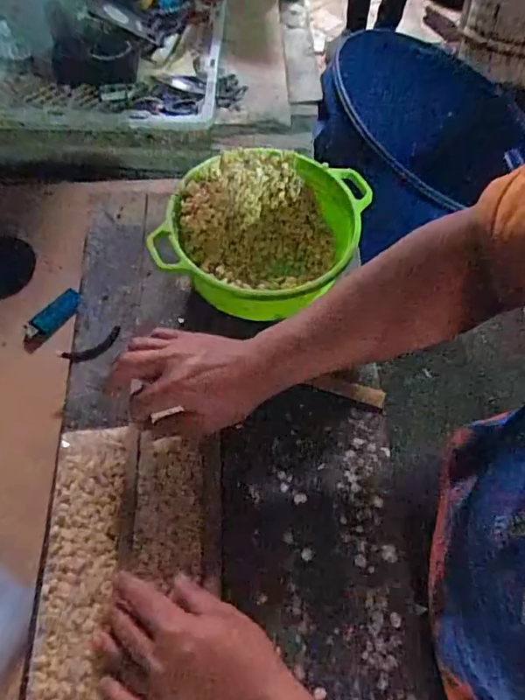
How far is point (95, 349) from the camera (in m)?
0.58
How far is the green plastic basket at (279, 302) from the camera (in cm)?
60.2
